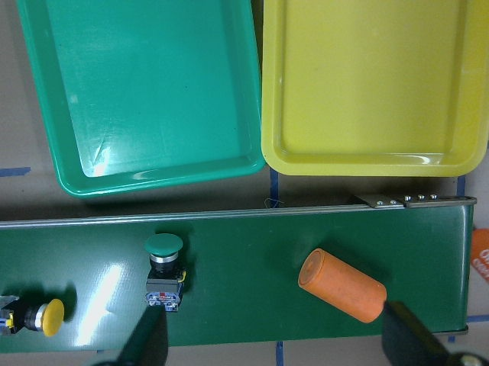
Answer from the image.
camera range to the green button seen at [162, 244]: 0.370m
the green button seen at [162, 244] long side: 0.038m
